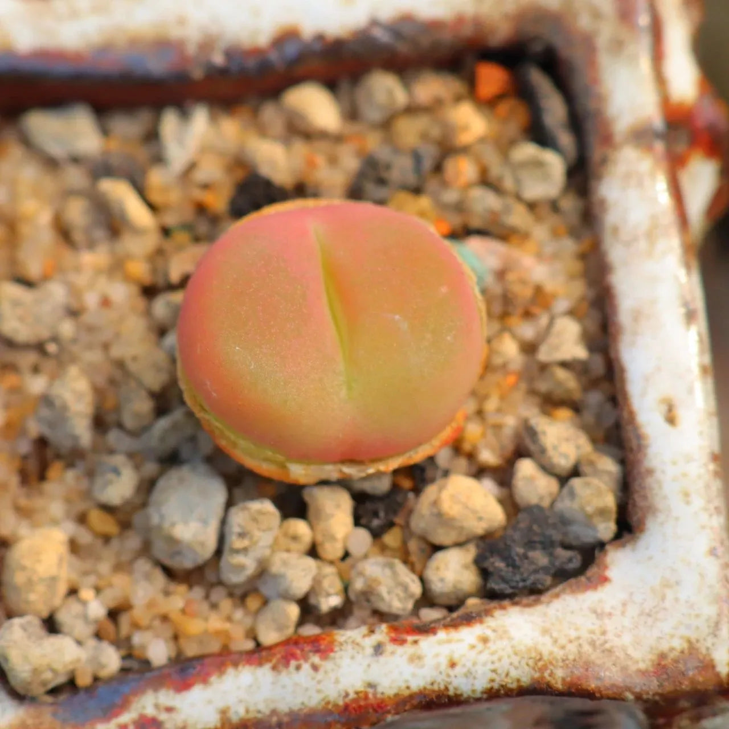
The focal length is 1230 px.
Q1. Does the light tan pebble at (186, 515) fall at a range of less than 0.039 m from the camera? True or false?
A1. false

Q2. What's the z-distance of the green slit on plant from the camera, in m?
A2. ~0.081 m

Q3. What's the depth to the pink succulent body, in m?
A3. ~0.080 m

